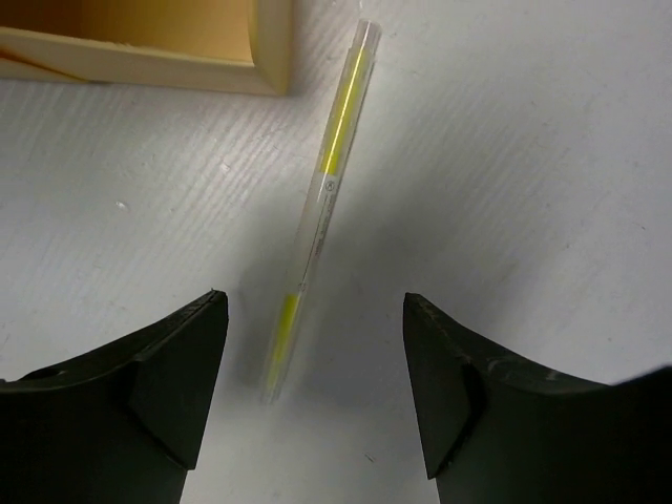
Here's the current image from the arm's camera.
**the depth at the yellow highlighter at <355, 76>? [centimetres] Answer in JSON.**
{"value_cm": 15.0}

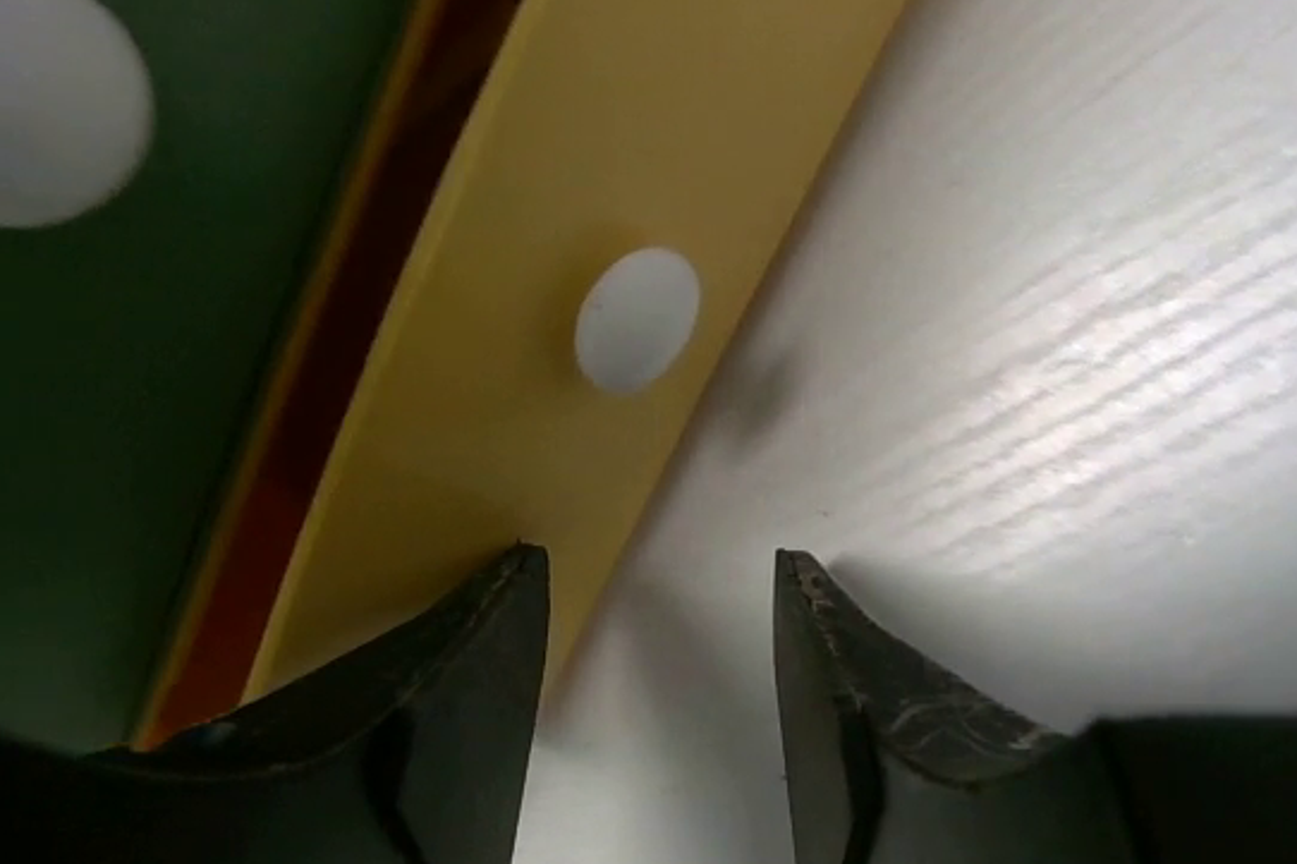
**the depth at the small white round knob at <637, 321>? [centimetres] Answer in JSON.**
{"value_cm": 12.3}

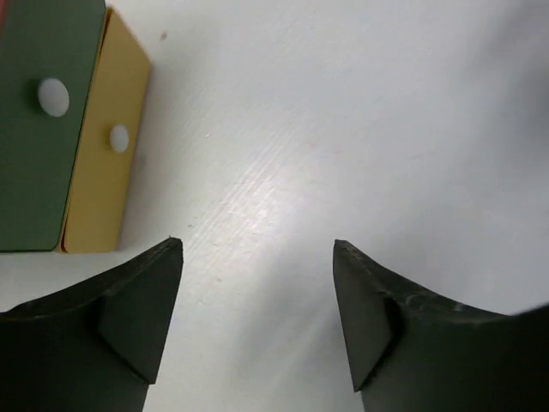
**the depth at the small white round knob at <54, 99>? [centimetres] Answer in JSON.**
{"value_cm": 19.6}

